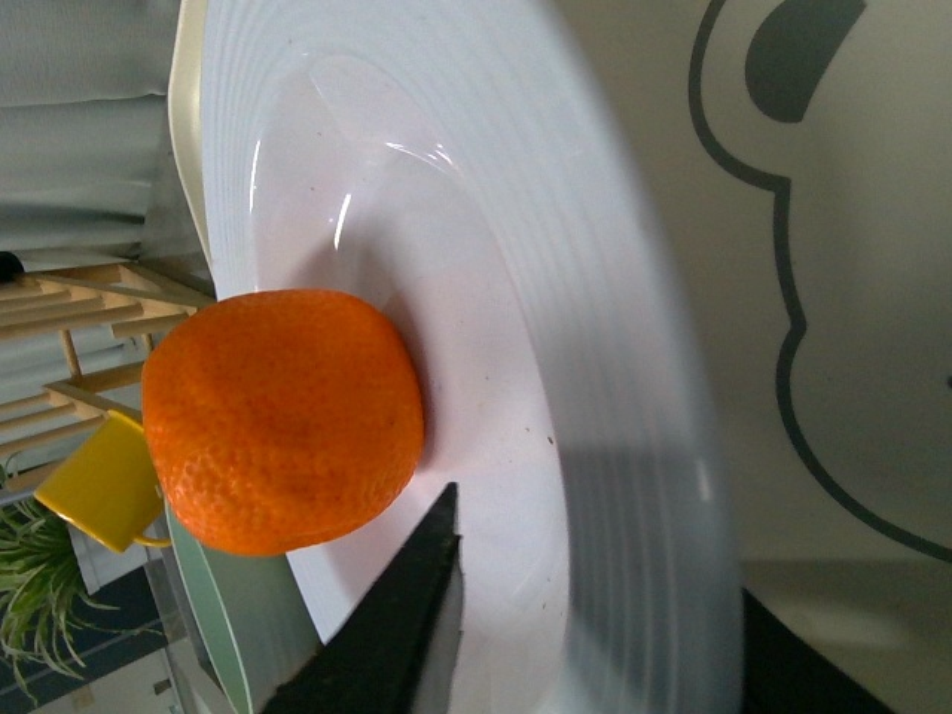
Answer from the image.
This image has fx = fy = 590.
Input: In the image, to move the orange seen at x=283, y=405 to the plate seen at x=414, y=156, is the direction down or up?
[A] up
[B] down
Output: A
Input: Which way must the orange seen at x=283, y=405 move to be centred horizontally in the photo, right or left?
[A] right
[B] left
Output: A
Input: Is the width of the orange seen at x=283, y=405 under 1 inch?
[A] No
[B] Yes
Output: A
